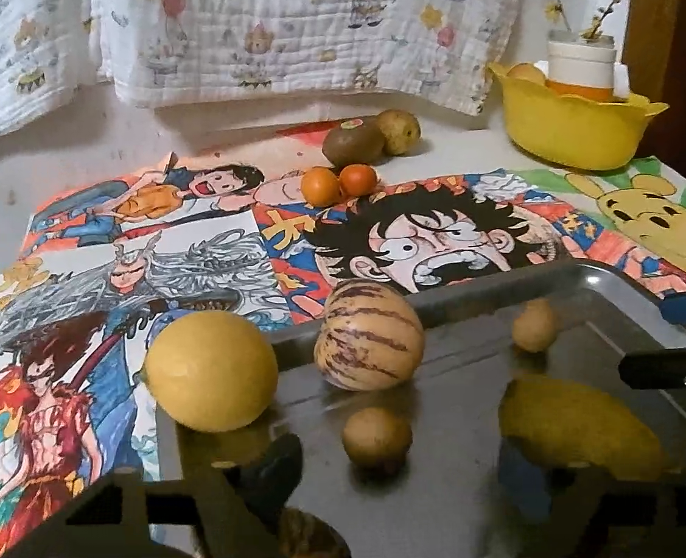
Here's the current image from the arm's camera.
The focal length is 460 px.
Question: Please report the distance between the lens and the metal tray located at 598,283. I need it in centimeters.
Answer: About 27.9 centimeters

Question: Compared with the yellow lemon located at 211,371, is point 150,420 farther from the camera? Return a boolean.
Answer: True

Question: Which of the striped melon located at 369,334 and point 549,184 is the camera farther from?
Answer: Point 549,184

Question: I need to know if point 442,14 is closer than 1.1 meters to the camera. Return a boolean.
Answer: True

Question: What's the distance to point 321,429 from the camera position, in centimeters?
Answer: About 20.4 centimeters

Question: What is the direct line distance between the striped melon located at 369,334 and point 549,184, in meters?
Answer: About 0.341 meters

